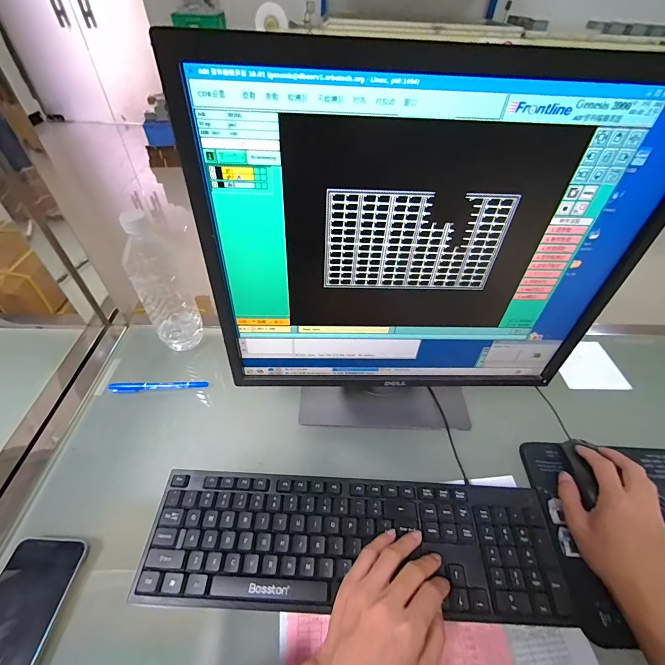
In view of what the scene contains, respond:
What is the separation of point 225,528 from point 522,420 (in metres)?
0.411

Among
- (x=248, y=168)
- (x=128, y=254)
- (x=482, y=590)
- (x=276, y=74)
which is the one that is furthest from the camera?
(x=128, y=254)

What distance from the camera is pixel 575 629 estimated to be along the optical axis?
326mm

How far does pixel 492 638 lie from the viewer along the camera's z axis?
32.1 cm

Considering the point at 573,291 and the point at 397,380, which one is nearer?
the point at 573,291

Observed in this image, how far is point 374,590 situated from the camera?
11.47 inches

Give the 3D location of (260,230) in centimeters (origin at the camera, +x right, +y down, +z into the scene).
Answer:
(-6.3, -8.9, 29.1)

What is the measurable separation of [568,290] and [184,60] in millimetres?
383

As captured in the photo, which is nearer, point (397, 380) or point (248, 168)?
point (248, 168)

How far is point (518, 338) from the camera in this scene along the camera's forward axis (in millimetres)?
384

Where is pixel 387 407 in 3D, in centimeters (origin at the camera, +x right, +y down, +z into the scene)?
(8.1, 11.0, 49.0)

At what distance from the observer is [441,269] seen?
320 millimetres

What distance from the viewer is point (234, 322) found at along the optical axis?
353mm

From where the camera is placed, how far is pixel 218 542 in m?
0.350

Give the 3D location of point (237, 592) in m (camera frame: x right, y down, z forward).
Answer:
(-0.092, 0.253, 0.325)

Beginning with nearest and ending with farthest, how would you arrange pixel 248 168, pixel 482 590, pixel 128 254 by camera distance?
1. pixel 248 168
2. pixel 482 590
3. pixel 128 254

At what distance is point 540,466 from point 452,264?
0.309 meters

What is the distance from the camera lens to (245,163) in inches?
9.91

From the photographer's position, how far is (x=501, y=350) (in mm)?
395

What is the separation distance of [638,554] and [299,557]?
13.17 inches

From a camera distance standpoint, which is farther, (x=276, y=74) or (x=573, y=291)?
(x=573, y=291)

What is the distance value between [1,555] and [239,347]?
0.330 m

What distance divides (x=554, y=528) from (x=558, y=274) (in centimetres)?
29.4
